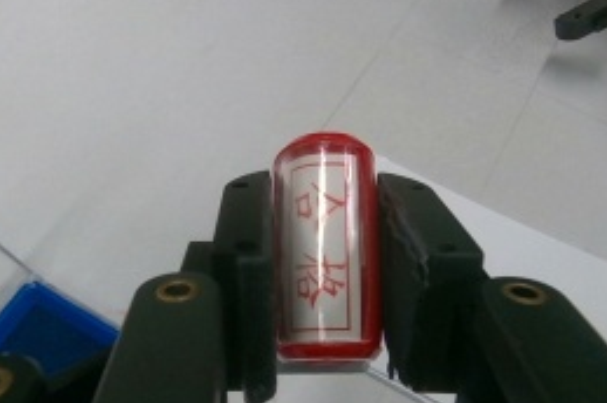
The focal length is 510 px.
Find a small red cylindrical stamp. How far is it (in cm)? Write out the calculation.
Position in the image: (324, 165)
Opposite edges: (323, 132), (330, 359)
Apparent size = √((330 - 323)² + (359 - 132)²) = 227 px
Physical size ≈ 4.7 cm
Depth = focal length × physical size / apparent size = 510 × 4.7 / 227 = 10.6 cm
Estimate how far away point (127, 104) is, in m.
0.28
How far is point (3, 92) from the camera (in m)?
0.28
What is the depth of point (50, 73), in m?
0.29
